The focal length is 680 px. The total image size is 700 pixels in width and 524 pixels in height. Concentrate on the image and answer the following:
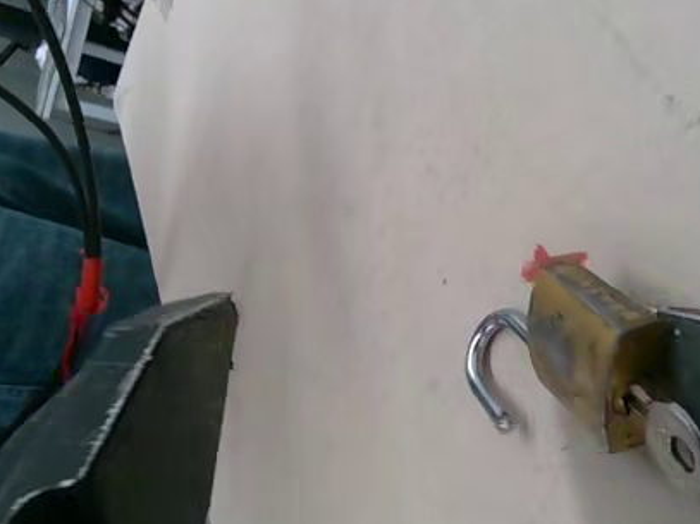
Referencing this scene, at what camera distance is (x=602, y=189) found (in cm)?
11.4

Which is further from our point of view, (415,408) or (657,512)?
(415,408)

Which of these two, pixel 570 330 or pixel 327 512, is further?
pixel 327 512

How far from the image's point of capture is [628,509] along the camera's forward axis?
0.322 ft

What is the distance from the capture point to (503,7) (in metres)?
0.147

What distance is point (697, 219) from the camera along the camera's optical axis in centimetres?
9.8

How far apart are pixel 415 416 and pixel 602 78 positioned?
8.0 cm

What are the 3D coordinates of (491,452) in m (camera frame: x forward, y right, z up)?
(0.127, 0.027, -0.037)

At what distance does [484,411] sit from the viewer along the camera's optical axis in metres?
0.130

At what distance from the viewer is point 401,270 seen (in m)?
0.164

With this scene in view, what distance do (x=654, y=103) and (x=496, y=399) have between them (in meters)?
0.060

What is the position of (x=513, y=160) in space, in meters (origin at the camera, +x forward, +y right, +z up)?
(0.136, 0.033, 0.020)

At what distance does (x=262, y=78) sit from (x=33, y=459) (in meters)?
0.233

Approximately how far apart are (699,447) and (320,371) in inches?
4.81

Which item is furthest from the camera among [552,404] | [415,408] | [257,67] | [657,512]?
[257,67]

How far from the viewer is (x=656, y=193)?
0.343ft

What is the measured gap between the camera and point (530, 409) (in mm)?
120

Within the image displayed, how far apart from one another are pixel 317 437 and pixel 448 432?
0.057 m

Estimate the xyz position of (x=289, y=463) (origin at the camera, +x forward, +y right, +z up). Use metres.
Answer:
(0.197, -0.017, -0.059)

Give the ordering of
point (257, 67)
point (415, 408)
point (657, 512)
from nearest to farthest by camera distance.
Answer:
point (657, 512) → point (415, 408) → point (257, 67)

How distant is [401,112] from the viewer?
177 mm

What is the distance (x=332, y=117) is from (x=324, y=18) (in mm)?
43

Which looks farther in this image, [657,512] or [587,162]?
[587,162]
